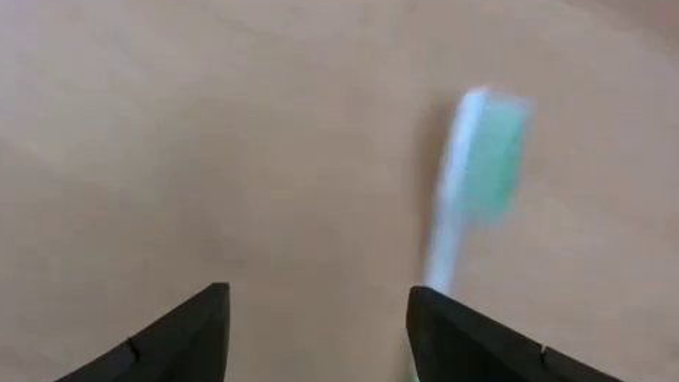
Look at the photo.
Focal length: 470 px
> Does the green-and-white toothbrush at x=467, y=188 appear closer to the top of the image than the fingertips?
yes
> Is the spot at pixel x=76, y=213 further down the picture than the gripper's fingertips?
no
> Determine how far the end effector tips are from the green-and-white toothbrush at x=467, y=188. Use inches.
2.0 in
